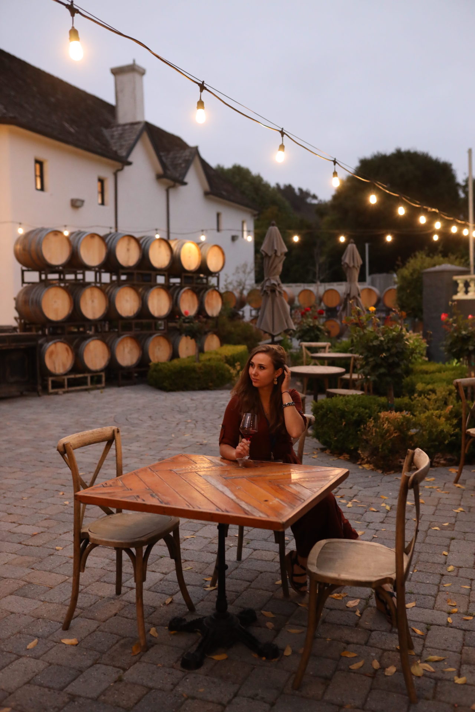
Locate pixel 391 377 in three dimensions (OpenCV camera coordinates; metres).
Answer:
(2.00, 0.28, 8.08)

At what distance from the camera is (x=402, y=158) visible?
39125mm

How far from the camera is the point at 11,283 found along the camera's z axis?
54.5ft

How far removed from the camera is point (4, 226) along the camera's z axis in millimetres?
16719

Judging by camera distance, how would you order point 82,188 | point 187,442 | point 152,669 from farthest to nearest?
point 82,188, point 187,442, point 152,669

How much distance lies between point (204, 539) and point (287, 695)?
6.52 feet

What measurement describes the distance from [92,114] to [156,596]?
22.0m

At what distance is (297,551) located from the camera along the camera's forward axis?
12.2 ft

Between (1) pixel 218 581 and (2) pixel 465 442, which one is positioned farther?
(2) pixel 465 442

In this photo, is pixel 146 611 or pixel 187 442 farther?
pixel 187 442

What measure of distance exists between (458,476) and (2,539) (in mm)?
4016

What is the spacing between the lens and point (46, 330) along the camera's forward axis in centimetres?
1227

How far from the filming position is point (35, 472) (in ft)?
21.2

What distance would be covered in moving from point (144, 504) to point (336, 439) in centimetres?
459

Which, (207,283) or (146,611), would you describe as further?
(207,283)

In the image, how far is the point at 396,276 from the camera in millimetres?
23422

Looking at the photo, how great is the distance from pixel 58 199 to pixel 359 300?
31.4 ft

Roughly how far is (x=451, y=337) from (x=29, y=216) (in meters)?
12.7

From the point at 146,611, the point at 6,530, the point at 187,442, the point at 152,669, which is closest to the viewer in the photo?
the point at 152,669

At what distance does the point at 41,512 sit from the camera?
5203 millimetres

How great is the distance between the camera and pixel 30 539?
15.1 ft

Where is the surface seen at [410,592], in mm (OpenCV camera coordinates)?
(1023, 1402, 3689)

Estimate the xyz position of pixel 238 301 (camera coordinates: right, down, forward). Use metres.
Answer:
(0.04, -2.22, 25.38)
